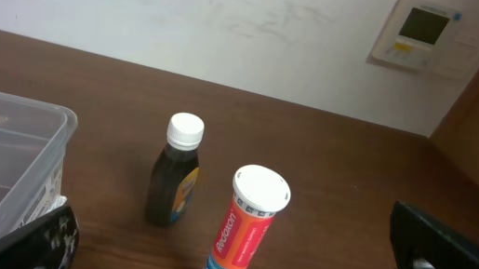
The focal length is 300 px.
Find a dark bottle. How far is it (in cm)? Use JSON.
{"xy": [175, 170], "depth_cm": 26.3}
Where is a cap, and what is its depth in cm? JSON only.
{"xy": [185, 126], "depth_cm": 25.4}
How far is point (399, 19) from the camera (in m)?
0.563
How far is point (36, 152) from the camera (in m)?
0.263
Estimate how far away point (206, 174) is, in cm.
37.9
